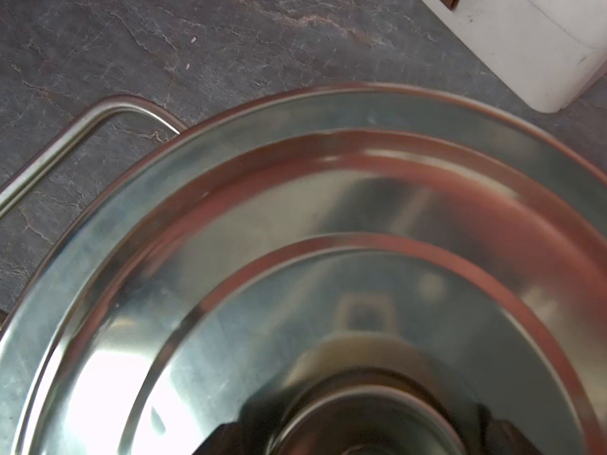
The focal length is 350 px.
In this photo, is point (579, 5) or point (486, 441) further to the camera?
point (579, 5)

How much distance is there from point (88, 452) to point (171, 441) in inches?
1.15

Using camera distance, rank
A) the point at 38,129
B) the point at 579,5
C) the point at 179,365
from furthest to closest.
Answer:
the point at 38,129 > the point at 579,5 > the point at 179,365

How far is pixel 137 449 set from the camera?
0.115 meters

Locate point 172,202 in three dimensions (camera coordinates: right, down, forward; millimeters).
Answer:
(-47, -8, 140)

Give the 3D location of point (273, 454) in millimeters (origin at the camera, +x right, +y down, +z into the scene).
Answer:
(-7, 55, 89)

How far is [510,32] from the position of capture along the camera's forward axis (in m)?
0.271

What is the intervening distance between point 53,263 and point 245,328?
2.95 inches

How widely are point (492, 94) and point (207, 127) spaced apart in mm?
282

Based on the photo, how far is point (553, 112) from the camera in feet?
0.951

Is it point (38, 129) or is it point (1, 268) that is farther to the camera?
point (38, 129)

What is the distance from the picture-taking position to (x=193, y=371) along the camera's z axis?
0.379ft

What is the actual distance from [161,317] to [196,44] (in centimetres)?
32.4

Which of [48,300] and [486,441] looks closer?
[486,441]

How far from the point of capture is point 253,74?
1.169 feet

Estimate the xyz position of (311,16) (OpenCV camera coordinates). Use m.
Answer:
(0.011, -0.197, 0.362)

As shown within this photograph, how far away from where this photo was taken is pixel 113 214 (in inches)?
5.50

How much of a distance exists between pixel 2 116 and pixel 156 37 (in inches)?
6.37

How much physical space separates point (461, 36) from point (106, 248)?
339mm

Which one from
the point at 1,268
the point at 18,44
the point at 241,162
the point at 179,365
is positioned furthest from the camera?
the point at 18,44

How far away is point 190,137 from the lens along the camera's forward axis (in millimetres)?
140

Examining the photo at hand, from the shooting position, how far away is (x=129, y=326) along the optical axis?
0.130 m

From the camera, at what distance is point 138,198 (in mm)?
140
